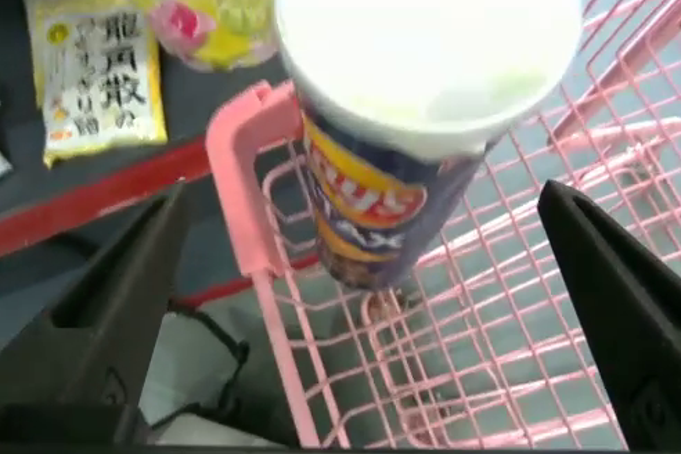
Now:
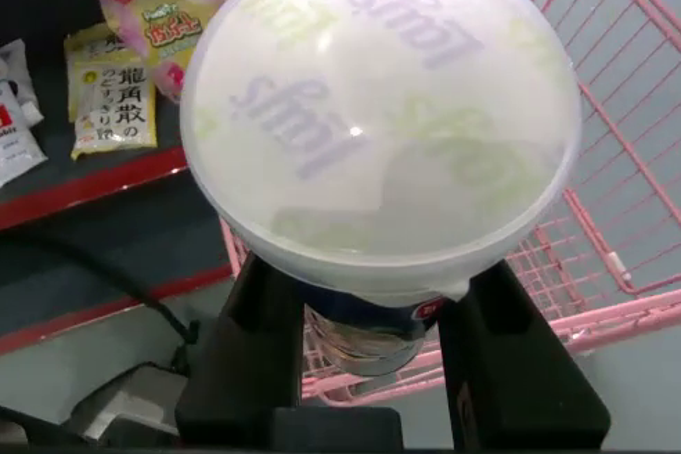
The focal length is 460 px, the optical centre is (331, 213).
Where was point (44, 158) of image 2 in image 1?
[7, 167]
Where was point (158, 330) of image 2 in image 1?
[201, 346]
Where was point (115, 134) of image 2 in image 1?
[103, 127]
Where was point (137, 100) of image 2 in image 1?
[131, 67]
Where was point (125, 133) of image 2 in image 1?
[117, 123]
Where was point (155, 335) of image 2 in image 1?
[197, 347]
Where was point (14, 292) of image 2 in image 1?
[29, 300]
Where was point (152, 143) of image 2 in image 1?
[159, 135]
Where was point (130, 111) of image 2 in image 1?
[122, 86]
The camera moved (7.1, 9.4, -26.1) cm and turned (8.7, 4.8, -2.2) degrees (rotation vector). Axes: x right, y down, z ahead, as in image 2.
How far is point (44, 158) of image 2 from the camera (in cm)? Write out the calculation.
In image 1: (7, 167)
Lens distortion: small
Without the rotation = (7, 167) rotated by (-8.7, -4.8, 2.2) degrees = (-51, 222)
Shift in x = -51 - 44 = -95 px
Pixels from centre = -51 - 331 = -382 px
Depth = (focal length · move right - pixels from centre · move ahead) / shift = (460 · 7.1 - (-382) · (-26.1)) / (-95) = (3266 - 9970.2) / (-95) = -6704.2 / (-95) = 70.6 cm
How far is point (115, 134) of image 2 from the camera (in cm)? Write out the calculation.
In image 1: (103, 127)
Lens distortion: small
Without the rotation = (103, 127) rotated by (-8.7, -4.8, 2.2) degrees = (60, 186)
Shift in x = 60 - 115 = -55 px
Pixels from centre = 60 - 331 = -271 px
Depth = (focal length · move right - pixels from centre · move ahead) / shift = (460 · 7.1 - (-271) · (-26.1)) / (-55) = (3266 - 7073.1) / (-55) = -3807.1 / (-55) = 69.2 cm
